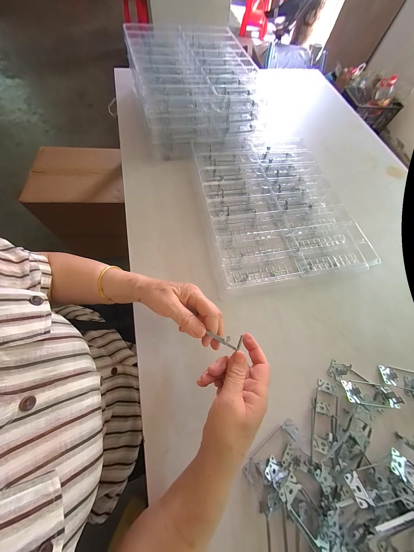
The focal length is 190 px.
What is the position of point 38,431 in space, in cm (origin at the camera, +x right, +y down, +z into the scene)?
(-16.2, 15.0, 18.3)

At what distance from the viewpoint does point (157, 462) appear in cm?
28.9

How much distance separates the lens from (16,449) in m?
0.17

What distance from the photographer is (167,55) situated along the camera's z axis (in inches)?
20.08

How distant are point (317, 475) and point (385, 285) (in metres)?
0.40

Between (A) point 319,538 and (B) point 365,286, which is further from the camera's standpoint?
(B) point 365,286

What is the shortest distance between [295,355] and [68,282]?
43.5 centimetres

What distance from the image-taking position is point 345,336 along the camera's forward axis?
387 millimetres

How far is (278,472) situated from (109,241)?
1.12m

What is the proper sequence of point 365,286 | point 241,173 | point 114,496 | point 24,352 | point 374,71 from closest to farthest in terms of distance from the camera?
point 24,352 < point 114,496 < point 365,286 < point 241,173 < point 374,71

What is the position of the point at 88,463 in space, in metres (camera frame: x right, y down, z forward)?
(-0.125, 0.198, 0.201)

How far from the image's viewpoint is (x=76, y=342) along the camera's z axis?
0.25 metres

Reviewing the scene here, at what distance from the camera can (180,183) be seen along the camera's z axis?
51.8 centimetres

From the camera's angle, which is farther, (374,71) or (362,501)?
(374,71)

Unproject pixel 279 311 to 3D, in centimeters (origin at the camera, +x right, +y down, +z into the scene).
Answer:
(15.3, 7.4, 40.2)

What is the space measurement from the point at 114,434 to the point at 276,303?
1.266 ft

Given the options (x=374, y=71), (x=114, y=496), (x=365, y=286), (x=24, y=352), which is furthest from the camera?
(x=374, y=71)

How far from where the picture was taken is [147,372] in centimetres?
33.8

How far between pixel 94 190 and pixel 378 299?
3.415ft

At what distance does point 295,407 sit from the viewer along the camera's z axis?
0.33 metres

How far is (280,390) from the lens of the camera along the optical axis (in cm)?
34.0

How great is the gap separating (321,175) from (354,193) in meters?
0.14

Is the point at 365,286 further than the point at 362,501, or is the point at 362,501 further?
the point at 365,286
